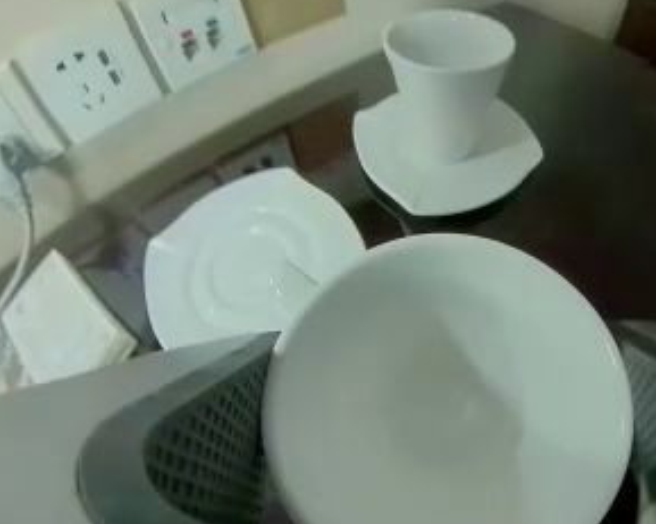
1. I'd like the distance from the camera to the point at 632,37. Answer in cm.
Approximately 62.5 centimetres.
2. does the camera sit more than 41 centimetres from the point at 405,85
No.
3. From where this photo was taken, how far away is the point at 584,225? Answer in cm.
Approximately 19.8 centimetres.
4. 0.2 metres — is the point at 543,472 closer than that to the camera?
Yes.
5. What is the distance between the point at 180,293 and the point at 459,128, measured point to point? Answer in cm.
Approximately 21.6 centimetres.
